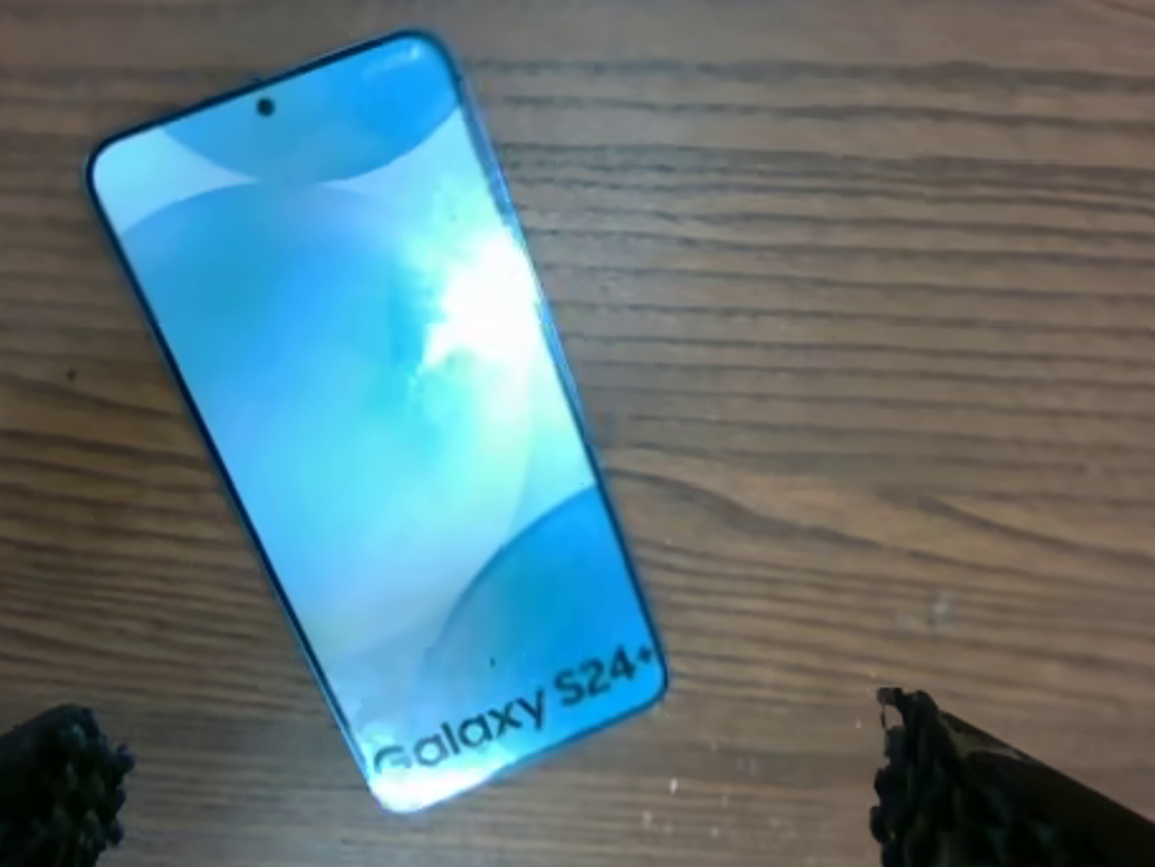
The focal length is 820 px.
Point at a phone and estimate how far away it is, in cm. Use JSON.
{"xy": [304, 200], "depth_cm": 16.0}
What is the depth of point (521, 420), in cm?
17.7
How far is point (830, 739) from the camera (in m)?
0.216
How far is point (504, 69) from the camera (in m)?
0.171
